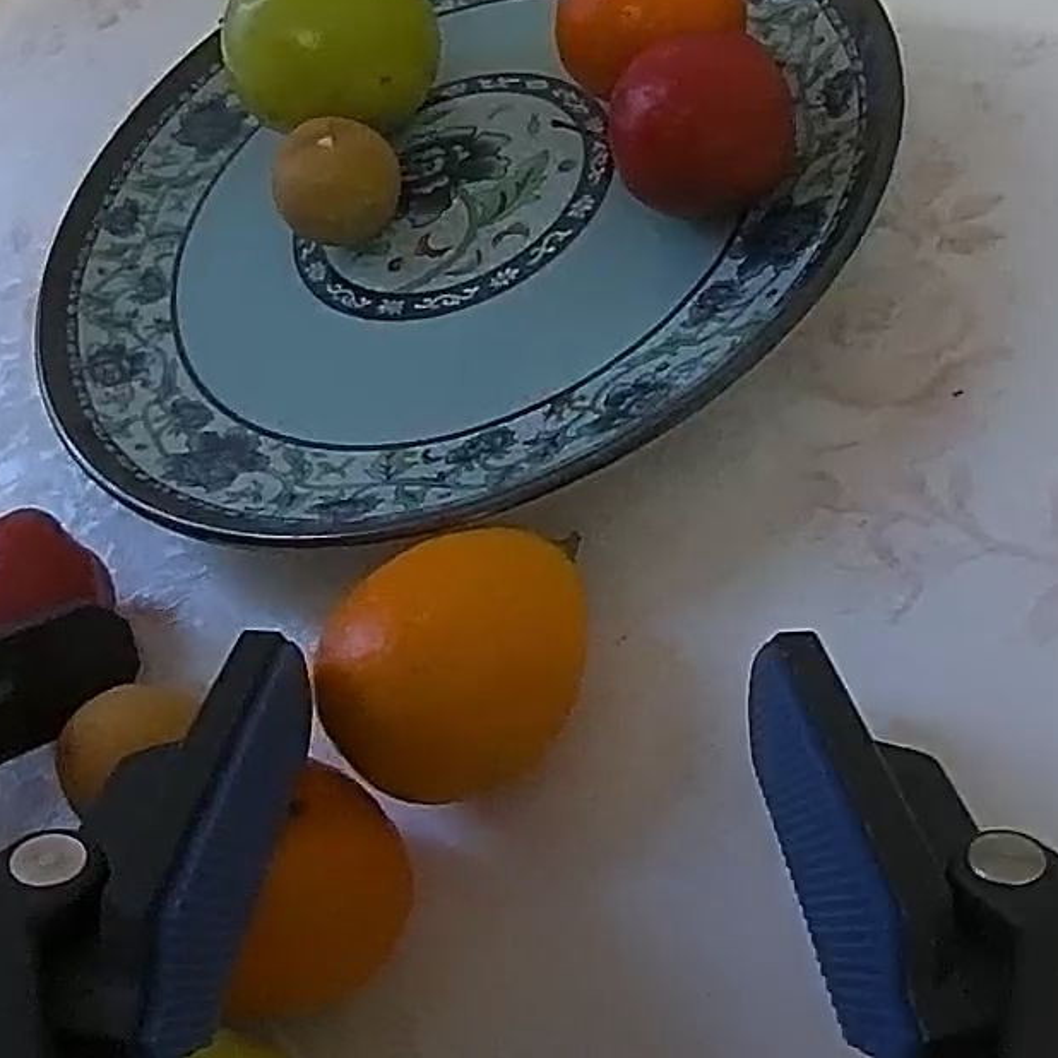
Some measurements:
**If you stood behind the lens, would the orange near column 451, row 661 be on your right compared to the red fruit near column 699, row 113?
A) no
B) yes**
A

**Drag the red fruit near column 699, row 113 horizontally toward the nearest side edge of the frame. Which of its sides is at the back, right or left?
A) right
B) left**
B

**If you cut the photo in half but wanted to keep the part of the blue-and-white patterned ceramic plate near column 252, row 384, which half would you keep, left or right?
A) left
B) right**
A

